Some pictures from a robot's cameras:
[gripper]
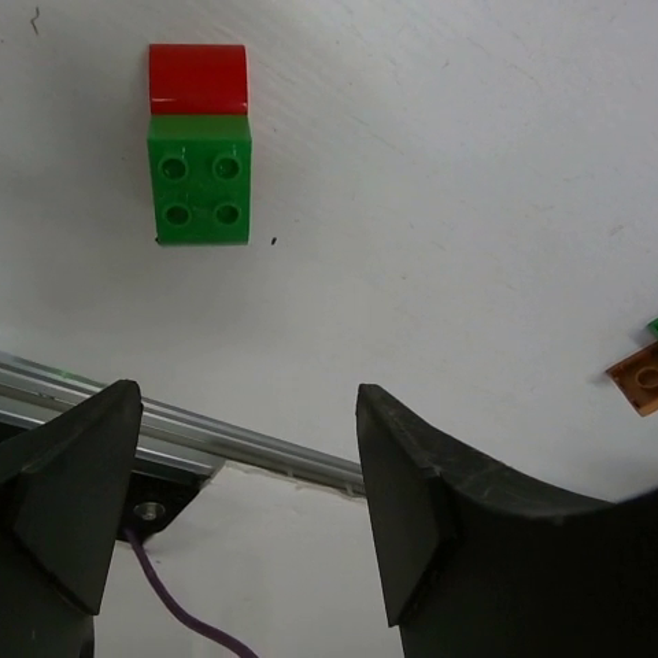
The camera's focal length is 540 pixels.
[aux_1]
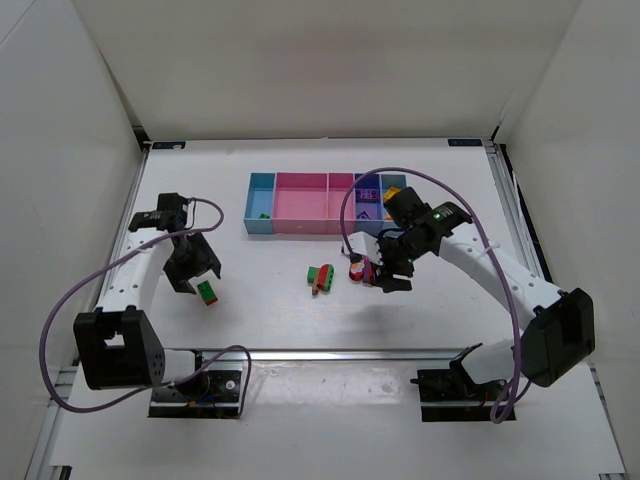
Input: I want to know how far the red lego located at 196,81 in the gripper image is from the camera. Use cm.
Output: About 16.9 cm from the camera.
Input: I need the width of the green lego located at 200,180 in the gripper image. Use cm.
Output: Just about 3.0 cm.
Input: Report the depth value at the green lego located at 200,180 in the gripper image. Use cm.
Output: That's 16.7 cm.
